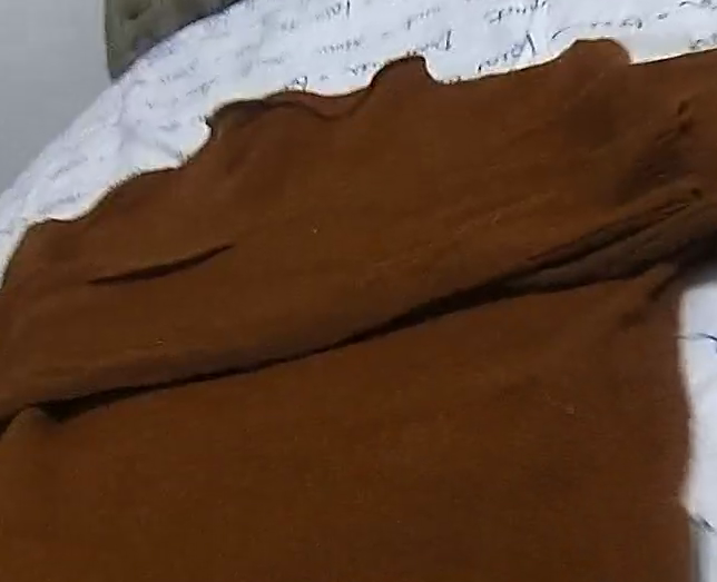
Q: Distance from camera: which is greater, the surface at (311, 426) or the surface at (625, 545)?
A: surface at (311, 426)
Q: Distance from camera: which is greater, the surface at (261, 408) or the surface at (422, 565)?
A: surface at (261, 408)
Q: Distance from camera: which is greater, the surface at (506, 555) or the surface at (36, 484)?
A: surface at (36, 484)
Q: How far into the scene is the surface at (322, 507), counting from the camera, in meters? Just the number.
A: 0.223
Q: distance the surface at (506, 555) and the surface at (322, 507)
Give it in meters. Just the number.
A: 0.061
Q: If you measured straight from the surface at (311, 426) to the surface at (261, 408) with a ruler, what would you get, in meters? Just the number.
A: 0.027
